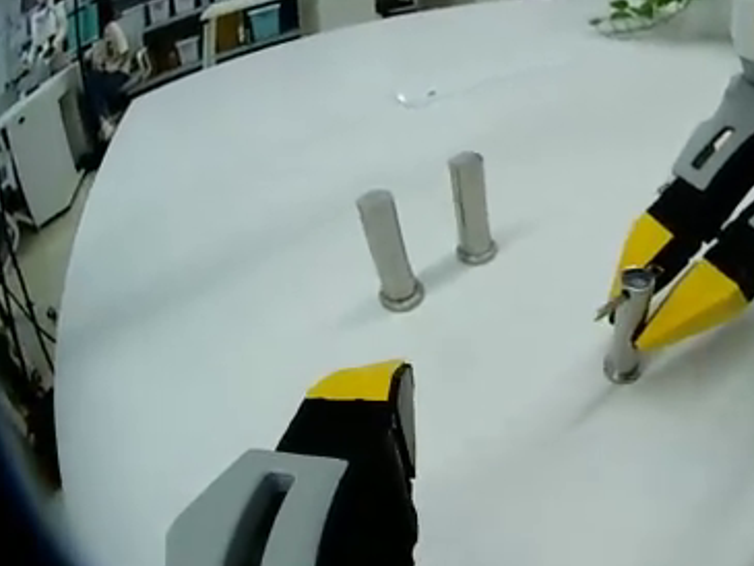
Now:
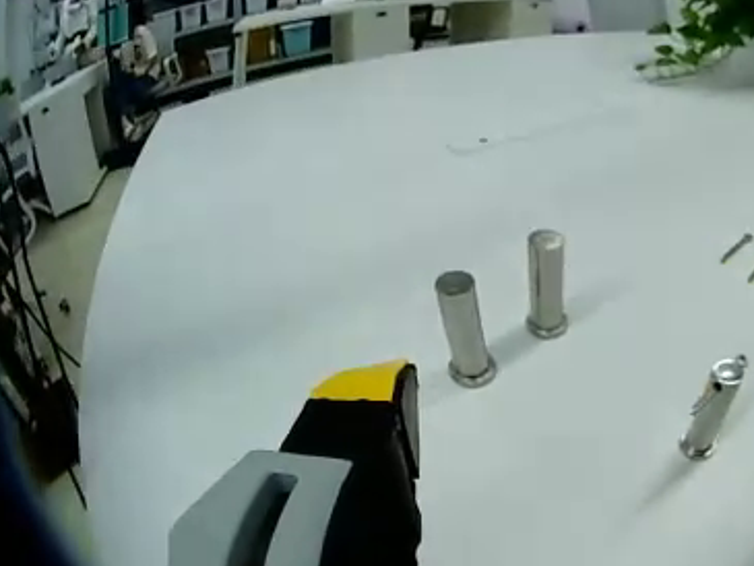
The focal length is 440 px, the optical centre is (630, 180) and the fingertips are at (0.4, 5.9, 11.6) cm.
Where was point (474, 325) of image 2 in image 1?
[396, 245]
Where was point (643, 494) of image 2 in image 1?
[564, 414]
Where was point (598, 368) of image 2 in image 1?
[523, 291]
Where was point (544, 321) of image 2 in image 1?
[472, 247]
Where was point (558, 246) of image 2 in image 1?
[477, 166]
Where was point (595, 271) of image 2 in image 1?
[528, 203]
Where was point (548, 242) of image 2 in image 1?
[466, 162]
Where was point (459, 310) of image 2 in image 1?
[381, 230]
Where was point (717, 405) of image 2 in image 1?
[631, 317]
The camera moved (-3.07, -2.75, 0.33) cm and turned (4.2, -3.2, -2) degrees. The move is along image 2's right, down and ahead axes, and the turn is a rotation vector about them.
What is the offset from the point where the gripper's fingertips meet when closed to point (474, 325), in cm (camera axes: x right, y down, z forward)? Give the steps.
In image 1: (396, 245)
Lens distortion: too large to triangulate
Estimated depth ≈ 19.5 cm
Right of the camera ≈ -7.6 cm
Down from the camera ≈ 7.0 cm
From the fingertips = (right, down, depth) − fingertips = (-7.6, 7.0, 19.5) − (0.4, 5.9, 11.6) = (-8.0, 1.1, 7.9) cm
Would closing now pinch that exact spot? no
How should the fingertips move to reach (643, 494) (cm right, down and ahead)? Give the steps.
In image 1: (564, 414)
Lens distortion: too large to triangulate
Estimated depth ≈ 16.2 cm
Right of the camera ≈ 0.6 cm
Down from the camera ≈ 14.2 cm
From the fingertips = (right, down, depth) − fingertips = (0.6, 14.2, 16.2) − (0.4, 5.9, 11.6) = (0.2, 8.3, 4.6) cm
Would closing now pinch that exact spot? no
